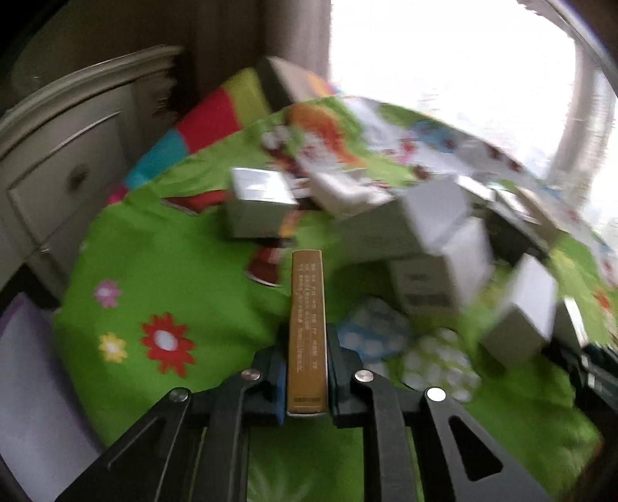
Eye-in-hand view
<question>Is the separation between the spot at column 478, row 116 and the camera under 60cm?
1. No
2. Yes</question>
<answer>2</answer>
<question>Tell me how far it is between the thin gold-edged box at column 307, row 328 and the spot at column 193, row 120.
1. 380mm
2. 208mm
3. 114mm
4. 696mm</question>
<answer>2</answer>
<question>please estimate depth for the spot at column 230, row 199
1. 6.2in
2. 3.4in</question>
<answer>1</answer>
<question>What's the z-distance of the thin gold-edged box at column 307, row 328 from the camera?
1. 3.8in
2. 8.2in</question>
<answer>1</answer>
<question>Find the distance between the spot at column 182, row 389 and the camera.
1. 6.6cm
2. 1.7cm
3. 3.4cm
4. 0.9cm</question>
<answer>1</answer>
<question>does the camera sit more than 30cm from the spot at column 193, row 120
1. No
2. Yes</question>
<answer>1</answer>
